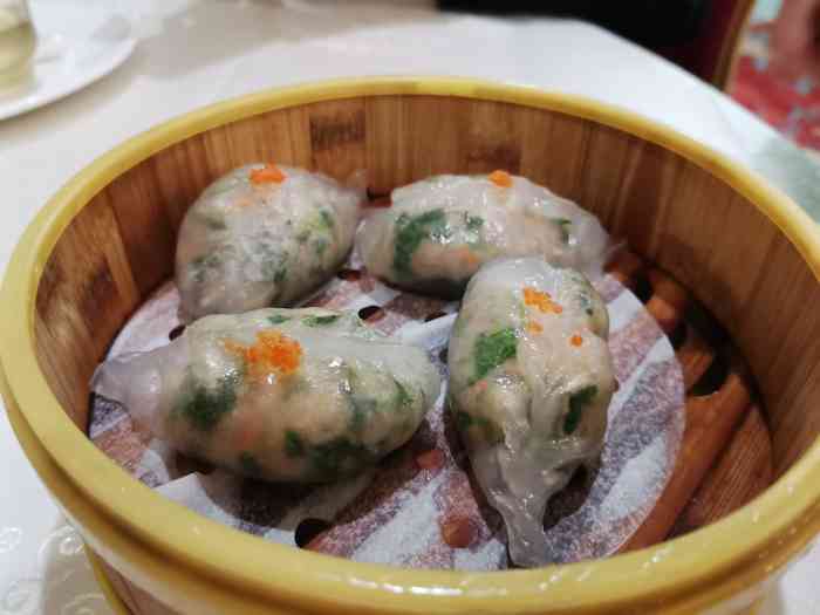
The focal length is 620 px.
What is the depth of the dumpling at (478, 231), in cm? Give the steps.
Opposite edges: (356, 251), (596, 217)
Actual size ≈ 6.5 cm
Size in pixels = √((596 − 356)² + (251 − 217)²) = 242 px
Distance from the camera = focal length × actual size ÷ size in pixels = 620 × 6.5 ÷ 242 = 16.7 cm
